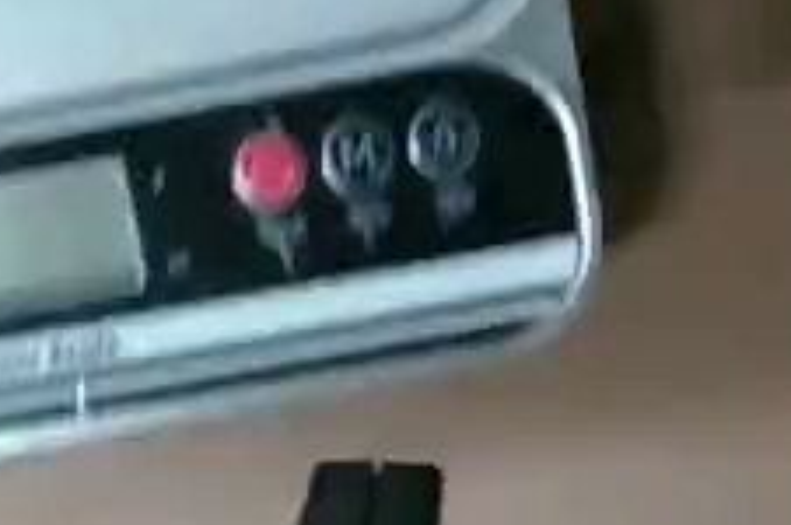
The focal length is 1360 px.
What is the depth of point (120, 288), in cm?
22.6
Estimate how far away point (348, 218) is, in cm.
22.8
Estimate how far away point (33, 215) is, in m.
0.223
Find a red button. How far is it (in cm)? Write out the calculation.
Position in the image: (267, 169)
Endpoints: (269, 127), (269, 215)
Apparent size = 215 − 127 = 88 px
Real size ≈ 1.5 cm
Distance = focal length × real size / apparent size = 1360 × 1.5 / 88 = 23.2 cm
